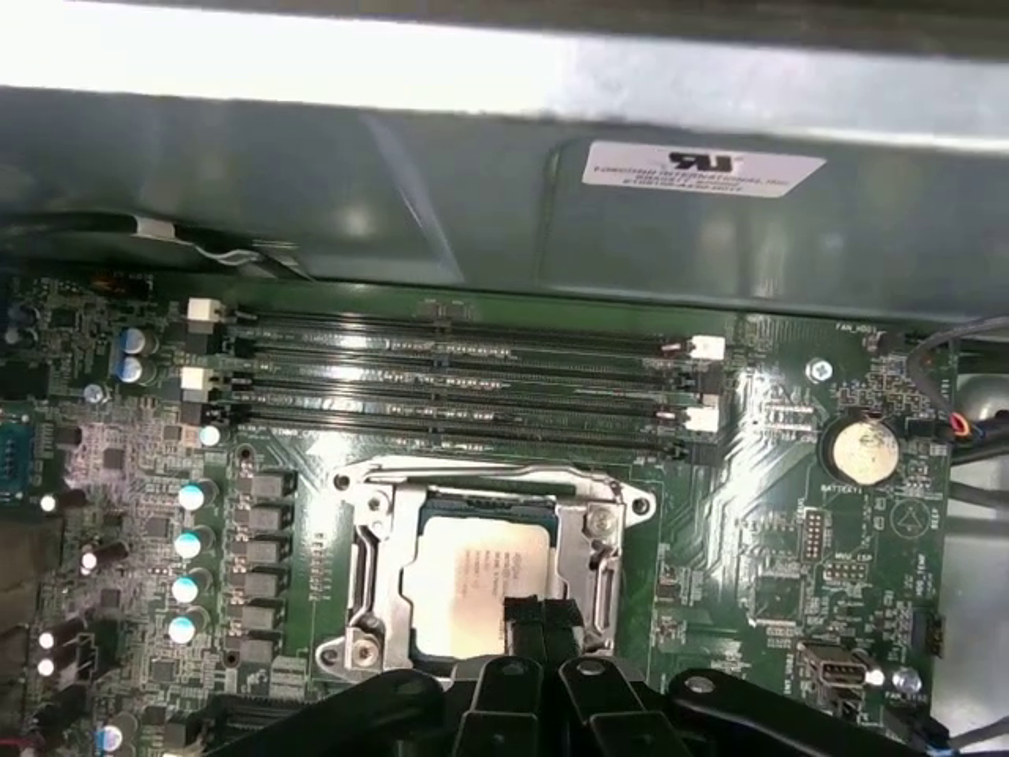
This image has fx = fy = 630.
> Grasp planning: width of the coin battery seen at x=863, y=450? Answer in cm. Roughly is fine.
The coin battery seen at x=863, y=450: about 2 centimetres.
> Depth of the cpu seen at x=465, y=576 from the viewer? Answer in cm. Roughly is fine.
It's 19 centimetres away.
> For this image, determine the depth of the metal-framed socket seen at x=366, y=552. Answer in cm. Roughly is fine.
That's 19 centimetres.
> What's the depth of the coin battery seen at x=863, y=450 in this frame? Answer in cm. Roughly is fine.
19 centimetres or so.
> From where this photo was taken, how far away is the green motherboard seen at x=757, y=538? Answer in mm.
Approximately 197 millimetres.
